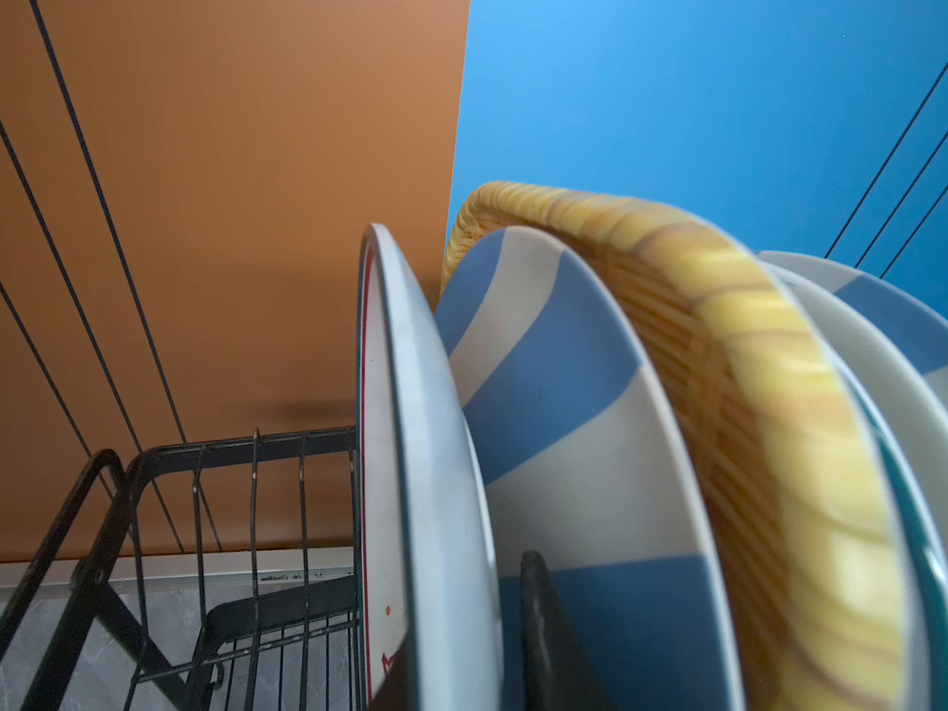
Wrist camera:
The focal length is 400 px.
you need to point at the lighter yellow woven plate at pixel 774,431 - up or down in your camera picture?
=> up
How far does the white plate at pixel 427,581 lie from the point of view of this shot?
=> 5.6 centimeters
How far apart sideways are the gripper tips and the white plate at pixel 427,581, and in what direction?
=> 0.8 centimeters to the left
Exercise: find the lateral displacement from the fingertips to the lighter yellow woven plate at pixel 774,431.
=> 4.3 centimeters to the right
